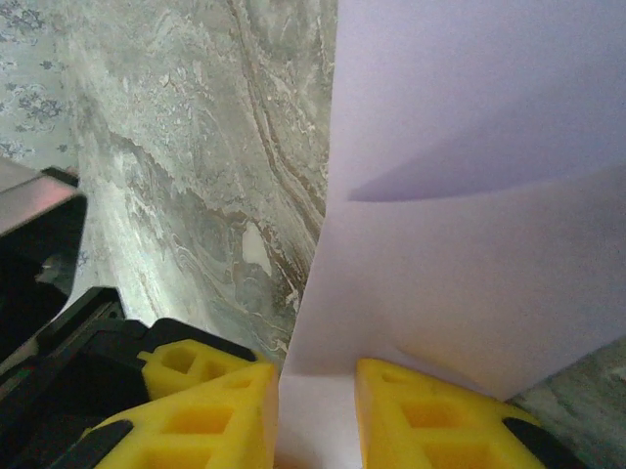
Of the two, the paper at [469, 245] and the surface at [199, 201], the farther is the surface at [199, 201].
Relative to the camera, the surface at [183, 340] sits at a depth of 13.2 centimetres.
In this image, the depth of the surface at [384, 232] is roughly 8.0 centimetres.
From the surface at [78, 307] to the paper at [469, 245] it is 14.2 centimetres.
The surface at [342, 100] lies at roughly 8.6 centimetres from the camera.
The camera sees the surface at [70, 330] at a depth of 13.5 centimetres.
